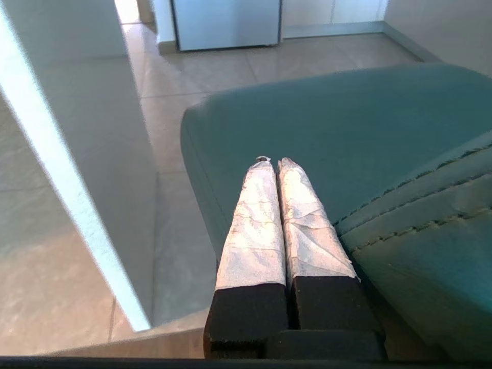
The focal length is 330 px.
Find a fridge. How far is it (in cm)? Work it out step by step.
Location: (216, 23)
Endpoints: (175, 25), (280, 25)
Size in the image = 280 - 175 = 105 px
Physical size ~ 63.5 cm
Depth = focal length * physical size / size in the image = 330 * 63.5 / 105 = 199.6 cm
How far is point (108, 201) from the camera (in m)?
0.598
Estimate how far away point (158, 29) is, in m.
1.983
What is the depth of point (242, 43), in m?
2.082
